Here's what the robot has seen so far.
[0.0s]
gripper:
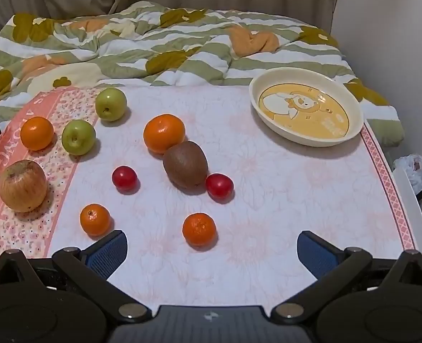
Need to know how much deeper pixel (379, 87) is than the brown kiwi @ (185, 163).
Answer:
60.7 cm
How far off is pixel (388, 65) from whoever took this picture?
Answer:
83.7 cm
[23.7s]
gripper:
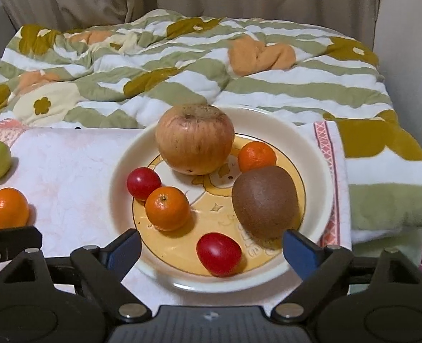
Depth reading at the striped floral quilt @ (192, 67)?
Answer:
70.9 cm
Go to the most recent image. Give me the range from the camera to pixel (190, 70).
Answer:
69.9 cm
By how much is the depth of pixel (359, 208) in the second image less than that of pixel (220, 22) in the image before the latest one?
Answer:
70.1 cm
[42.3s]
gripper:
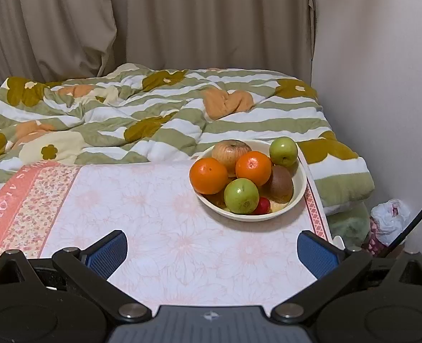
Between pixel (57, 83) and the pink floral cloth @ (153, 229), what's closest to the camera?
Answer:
the pink floral cloth @ (153, 229)
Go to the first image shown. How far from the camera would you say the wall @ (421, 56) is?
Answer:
63.7 cm
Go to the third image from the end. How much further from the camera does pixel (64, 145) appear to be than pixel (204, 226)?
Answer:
6.9 cm
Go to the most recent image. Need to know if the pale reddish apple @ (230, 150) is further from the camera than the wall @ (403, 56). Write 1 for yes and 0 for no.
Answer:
0
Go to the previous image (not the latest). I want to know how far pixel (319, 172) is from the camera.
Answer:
22.7 cm
